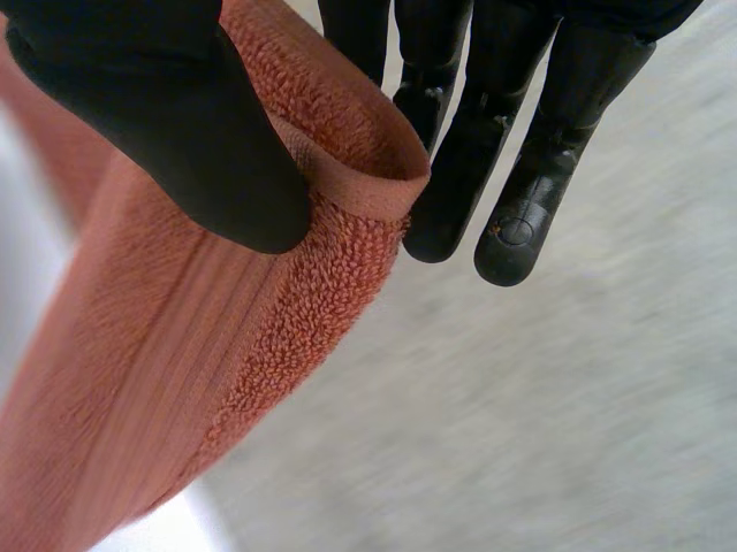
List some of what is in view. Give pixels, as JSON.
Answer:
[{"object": "hem", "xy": [369, 173]}]

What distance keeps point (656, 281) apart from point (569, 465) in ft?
0.830

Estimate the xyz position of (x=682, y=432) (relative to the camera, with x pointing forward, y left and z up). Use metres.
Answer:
(0.525, -0.372, -0.188)

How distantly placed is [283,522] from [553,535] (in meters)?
0.327

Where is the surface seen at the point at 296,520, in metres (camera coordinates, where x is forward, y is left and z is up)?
(0.573, 0.086, -0.316)

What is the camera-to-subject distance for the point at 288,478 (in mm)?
585

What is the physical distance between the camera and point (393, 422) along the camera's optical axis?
57.9 cm

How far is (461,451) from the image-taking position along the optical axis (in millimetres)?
559

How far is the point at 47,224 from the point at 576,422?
2.639 feet

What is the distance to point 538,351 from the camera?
22.41 inches

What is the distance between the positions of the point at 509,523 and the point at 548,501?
53 mm

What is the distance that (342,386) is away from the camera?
599 mm

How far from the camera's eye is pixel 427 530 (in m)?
0.546

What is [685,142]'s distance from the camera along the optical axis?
59.5cm

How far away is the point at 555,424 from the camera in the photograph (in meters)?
0.548
